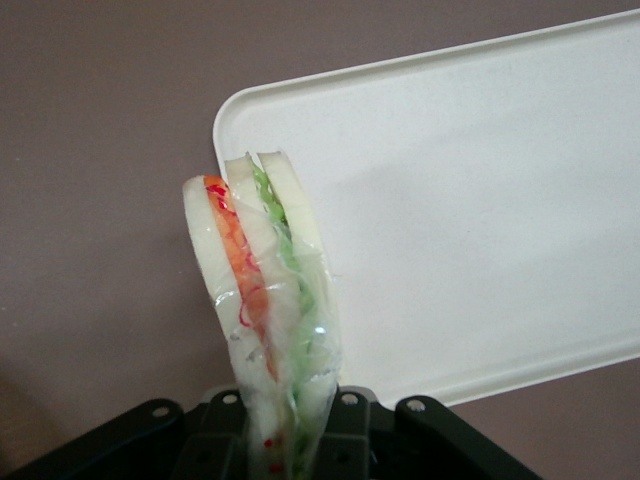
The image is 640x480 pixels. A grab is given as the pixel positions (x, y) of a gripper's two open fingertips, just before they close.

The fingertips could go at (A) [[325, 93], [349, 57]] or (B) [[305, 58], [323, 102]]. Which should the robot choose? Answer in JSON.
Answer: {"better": "B", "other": "slips"}

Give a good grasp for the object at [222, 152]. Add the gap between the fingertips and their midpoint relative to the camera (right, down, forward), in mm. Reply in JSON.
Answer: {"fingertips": [[283, 54], [307, 114]], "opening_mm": 47, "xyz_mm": [-20, -120, 288]}

